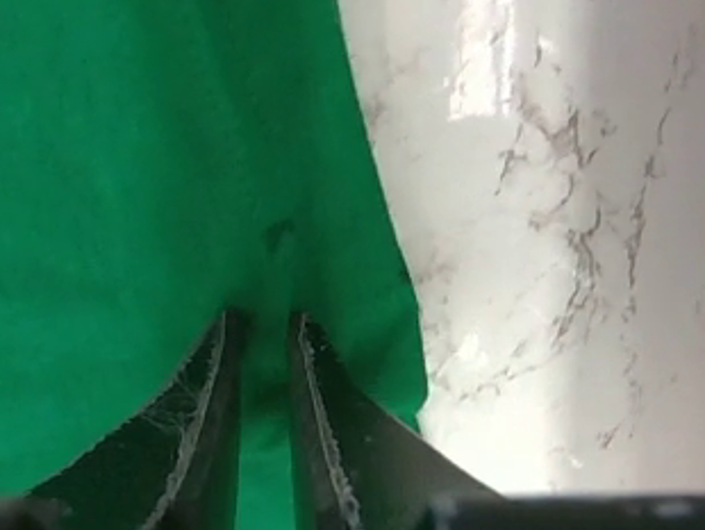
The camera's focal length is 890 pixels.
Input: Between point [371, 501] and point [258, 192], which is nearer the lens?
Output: point [371, 501]
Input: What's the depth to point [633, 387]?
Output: 18.2 centimeters
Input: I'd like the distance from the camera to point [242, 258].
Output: 14.6 centimeters
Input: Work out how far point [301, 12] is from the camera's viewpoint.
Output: 13.3 centimeters
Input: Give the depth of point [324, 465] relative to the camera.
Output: 8.8 centimeters
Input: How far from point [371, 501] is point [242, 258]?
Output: 7.5 centimeters
